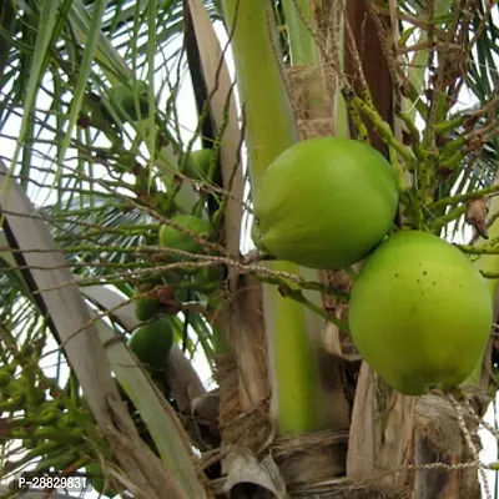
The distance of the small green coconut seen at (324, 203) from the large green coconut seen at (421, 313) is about 0.2 m.
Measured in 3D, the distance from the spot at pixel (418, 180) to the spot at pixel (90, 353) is 1.1 m.
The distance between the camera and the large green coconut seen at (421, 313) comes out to 1.8 m.
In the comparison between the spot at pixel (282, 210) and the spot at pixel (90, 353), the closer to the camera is the spot at pixel (282, 210).
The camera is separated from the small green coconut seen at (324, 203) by 1.8 m.
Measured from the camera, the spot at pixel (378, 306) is 1.8 m away.
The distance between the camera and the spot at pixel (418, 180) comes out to 1.9 m.
